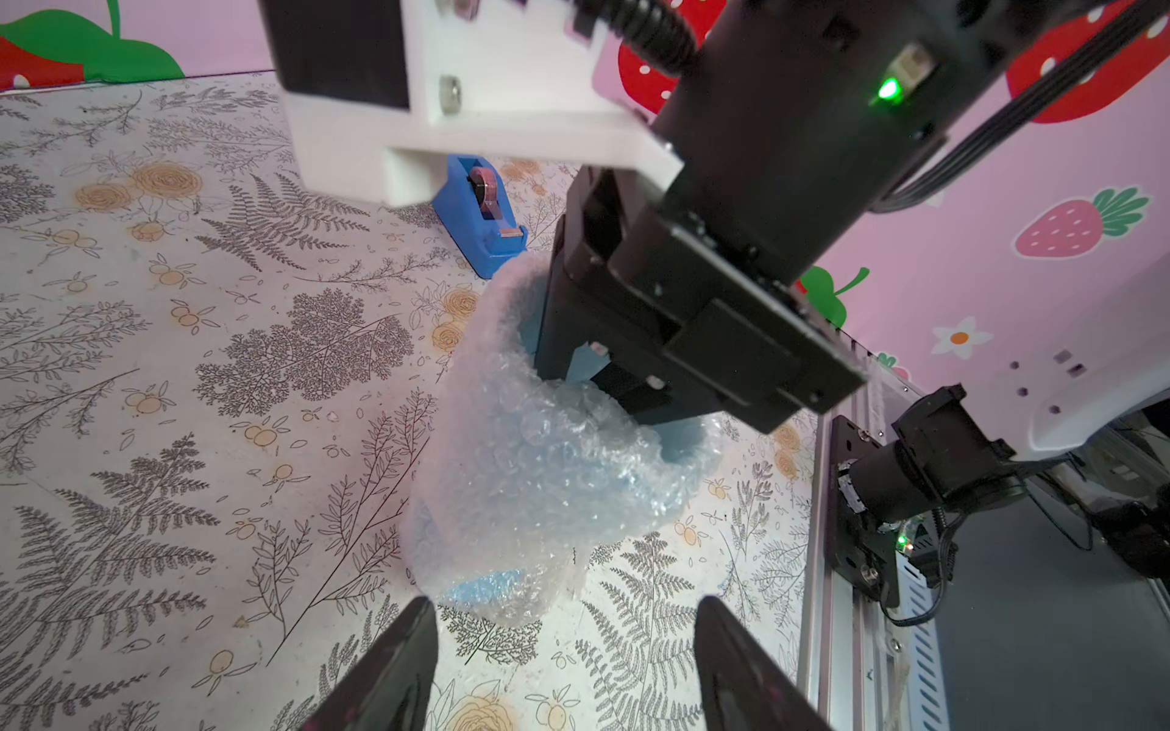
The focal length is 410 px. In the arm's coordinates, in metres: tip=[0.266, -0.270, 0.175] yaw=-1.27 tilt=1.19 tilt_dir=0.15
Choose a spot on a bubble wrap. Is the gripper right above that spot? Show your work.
Bubble wrap: pixel (524, 480)
Spot straight below the gripper: (465, 679)
Offset right in the picture: about -0.010 m (measured in the arm's xy plane; from this camera angle, the point appears right of the landing spot)
Offset up in the picture: about 0.036 m
Picture right, in the arm's axes = (cos(yaw), sin(yaw)) = (cos(-1.27), sin(-1.27)) = (0.296, -0.955)
Picture up, in the arm's axes = (-sin(yaw), cos(yaw)) = (0.955, 0.296)
Move = offset right * picture right + offset up * picture up = -0.010 * (0.296, -0.955) + 0.036 * (0.955, 0.296) = (0.031, 0.020) m
Goal = tip + move = (0.266, -0.270) + (0.031, 0.020) = (0.297, -0.250) m
Distance to move = sqrt(0.031^2 + 0.020^2) = 0.037 m
Lined up (within 0.02 m)? 0.037 >= 0.02, so no
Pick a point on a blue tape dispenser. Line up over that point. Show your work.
Blue tape dispenser: pixel (481, 216)
Spot straight below the gripper: (465, 679)
Offset right in the picture: about -0.046 m (measured in the arm's xy plane; from this camera angle, the point appears right of the landing spot)
Offset up in the picture: about 0.321 m
Picture right, in the arm's axes = (cos(yaw), sin(yaw)) = (cos(-1.27), sin(-1.27)) = (0.296, -0.955)
Picture up, in the arm's axes = (-sin(yaw), cos(yaw)) = (0.955, 0.296)
Move = offset right * picture right + offset up * picture up = -0.046 * (0.296, -0.955) + 0.321 * (0.955, 0.296) = (0.293, 0.139) m
Goal = tip + move = (0.266, -0.270) + (0.293, 0.139) = (0.559, -0.131) m
Distance to move = sqrt(0.293^2 + 0.139^2) = 0.324 m
Already lined up (within 0.02 m)? 0.324 >= 0.02, so no
